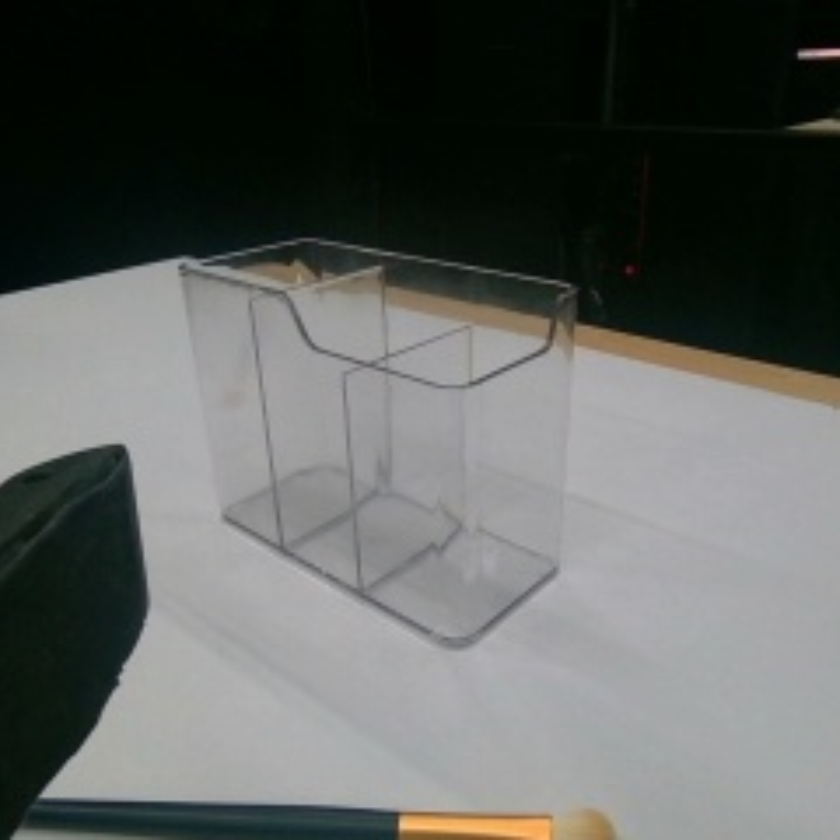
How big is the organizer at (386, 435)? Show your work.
Real size ≈ 12.1 cm
Edge pixels: (356, 593), (381, 251)
Size in pixels = sqrt((381 - 356)^2 + (593 - 251)^2) = 343 px
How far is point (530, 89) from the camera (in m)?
1.70
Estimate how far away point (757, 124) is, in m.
1.55
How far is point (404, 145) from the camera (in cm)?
145.9
